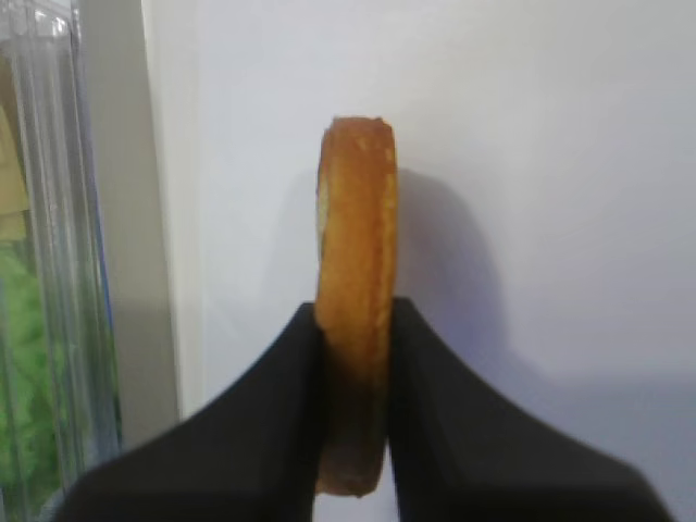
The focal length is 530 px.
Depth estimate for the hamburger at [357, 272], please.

0.102 metres

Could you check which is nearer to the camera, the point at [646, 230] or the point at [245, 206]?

the point at [646, 230]

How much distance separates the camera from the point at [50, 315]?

0.193 metres

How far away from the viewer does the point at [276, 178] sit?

0.195 metres

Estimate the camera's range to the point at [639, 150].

0.161 metres

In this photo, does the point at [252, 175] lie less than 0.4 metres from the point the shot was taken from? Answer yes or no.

yes

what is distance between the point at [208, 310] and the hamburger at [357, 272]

0.127 metres

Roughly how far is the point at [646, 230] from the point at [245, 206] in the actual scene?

0.135 metres

